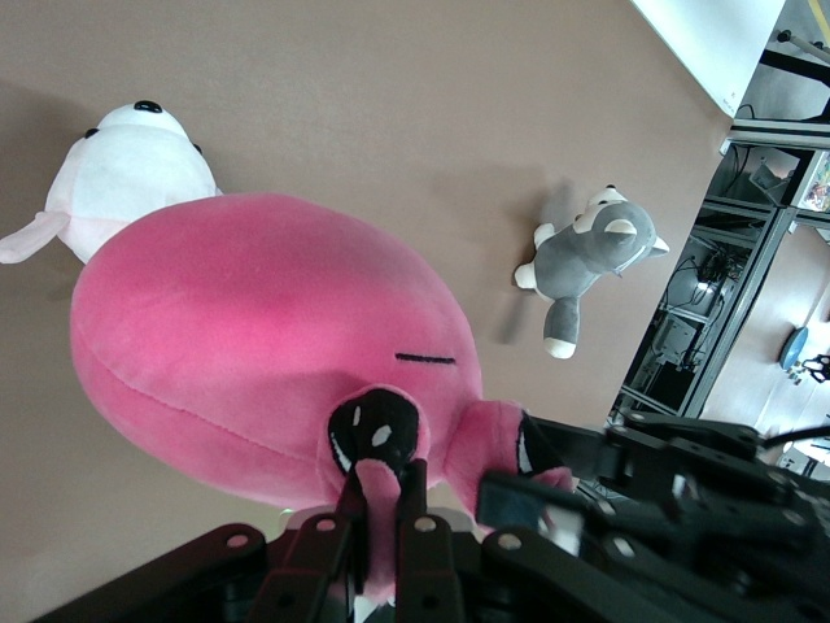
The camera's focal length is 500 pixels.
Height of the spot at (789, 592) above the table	49.0cm
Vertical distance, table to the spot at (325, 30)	0.0cm
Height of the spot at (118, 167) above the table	15.4cm
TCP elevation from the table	40.4cm
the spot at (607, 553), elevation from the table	46.3cm
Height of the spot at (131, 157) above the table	15.4cm
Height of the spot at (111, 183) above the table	15.6cm
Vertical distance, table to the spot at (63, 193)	13.9cm
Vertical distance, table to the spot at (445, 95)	0.0cm
